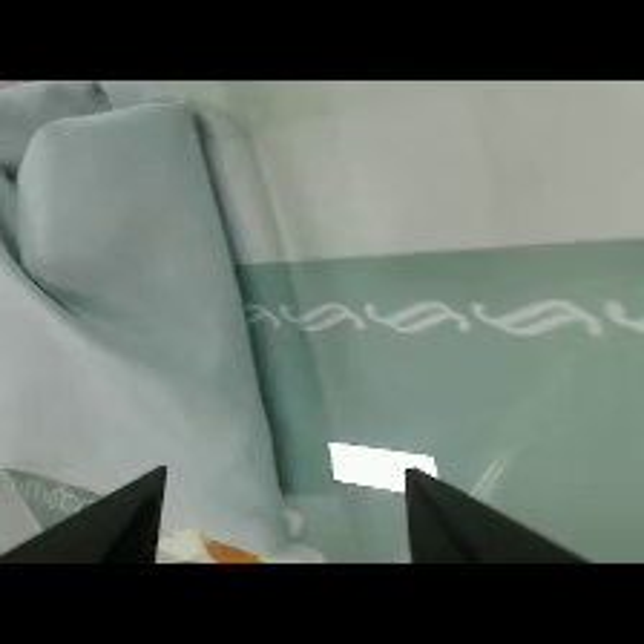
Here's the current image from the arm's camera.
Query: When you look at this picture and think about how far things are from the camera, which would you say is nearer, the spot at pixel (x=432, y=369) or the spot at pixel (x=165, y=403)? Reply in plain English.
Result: The spot at pixel (x=432, y=369) is closer.
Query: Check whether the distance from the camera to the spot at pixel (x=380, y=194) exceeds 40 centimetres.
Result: no
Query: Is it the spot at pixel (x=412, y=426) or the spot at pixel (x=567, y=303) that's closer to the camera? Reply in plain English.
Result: The nearer one is the spot at pixel (x=567, y=303).
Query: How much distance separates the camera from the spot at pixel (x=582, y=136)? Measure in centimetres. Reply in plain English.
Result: The depth is 16.2 centimetres.
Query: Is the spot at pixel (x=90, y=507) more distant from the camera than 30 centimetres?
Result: no
